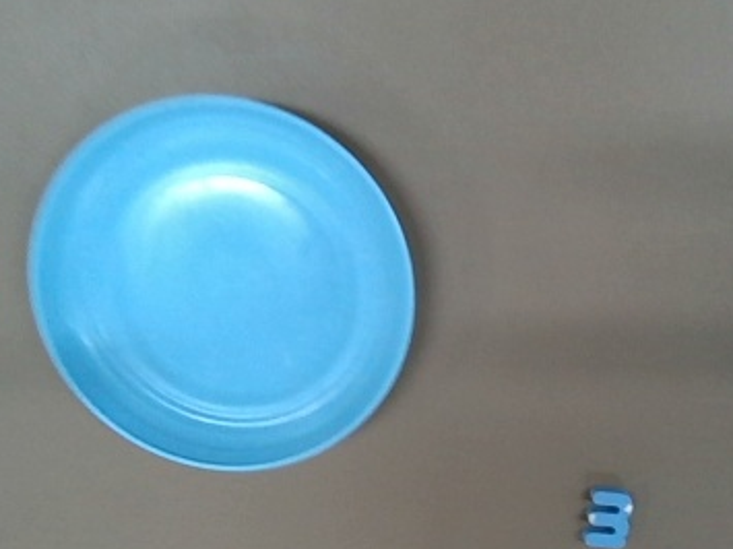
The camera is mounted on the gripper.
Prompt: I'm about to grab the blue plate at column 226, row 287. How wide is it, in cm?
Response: 19.8

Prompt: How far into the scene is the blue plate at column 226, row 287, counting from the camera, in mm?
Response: 435

